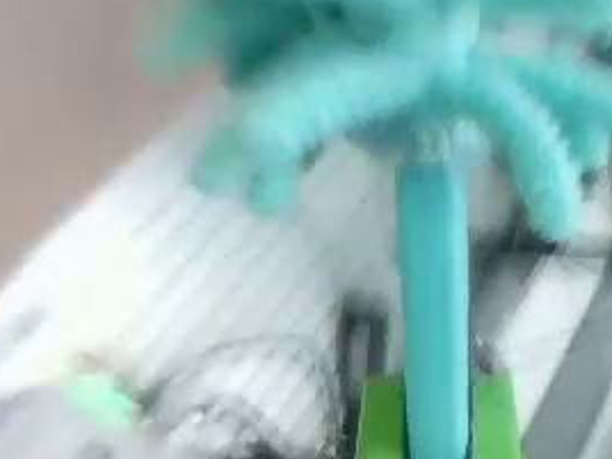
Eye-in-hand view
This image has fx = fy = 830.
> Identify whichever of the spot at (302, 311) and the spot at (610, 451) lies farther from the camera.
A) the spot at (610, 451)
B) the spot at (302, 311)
A)
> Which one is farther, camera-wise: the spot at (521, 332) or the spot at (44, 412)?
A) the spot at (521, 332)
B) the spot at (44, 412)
A)
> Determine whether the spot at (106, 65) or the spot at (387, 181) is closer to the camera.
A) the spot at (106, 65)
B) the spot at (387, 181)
A)
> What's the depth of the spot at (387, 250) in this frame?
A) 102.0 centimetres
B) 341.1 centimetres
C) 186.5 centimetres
A)
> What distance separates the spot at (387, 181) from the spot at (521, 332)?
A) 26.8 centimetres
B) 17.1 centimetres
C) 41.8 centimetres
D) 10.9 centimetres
A)
